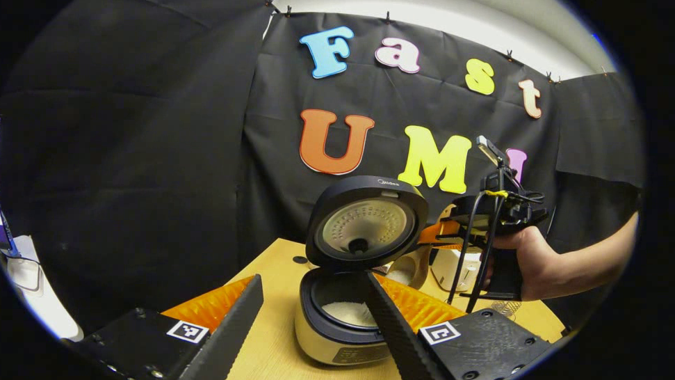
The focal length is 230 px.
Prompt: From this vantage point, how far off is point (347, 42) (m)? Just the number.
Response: 0.811

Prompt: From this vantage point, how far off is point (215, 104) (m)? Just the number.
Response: 0.693

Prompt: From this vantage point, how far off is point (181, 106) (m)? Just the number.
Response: 0.572

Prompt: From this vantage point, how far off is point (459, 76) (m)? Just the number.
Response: 0.805

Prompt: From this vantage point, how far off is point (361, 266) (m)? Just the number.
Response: 0.458

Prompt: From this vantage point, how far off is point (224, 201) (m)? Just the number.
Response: 0.844

